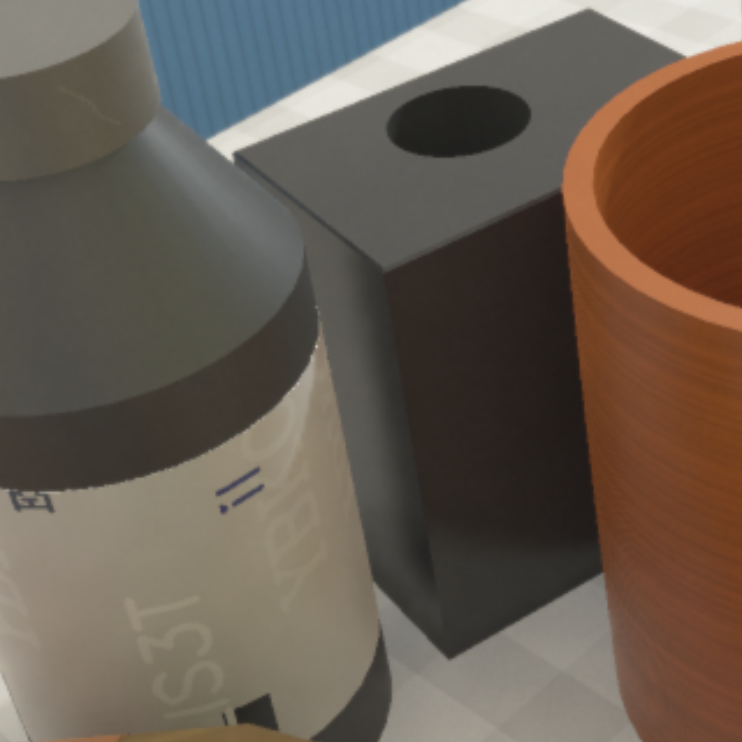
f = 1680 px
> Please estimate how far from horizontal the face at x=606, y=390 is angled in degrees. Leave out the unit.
89
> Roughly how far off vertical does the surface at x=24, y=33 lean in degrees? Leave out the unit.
90
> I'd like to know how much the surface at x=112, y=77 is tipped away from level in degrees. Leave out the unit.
90
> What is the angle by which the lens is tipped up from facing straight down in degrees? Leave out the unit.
54
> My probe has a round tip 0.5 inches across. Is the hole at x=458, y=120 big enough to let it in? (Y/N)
Y
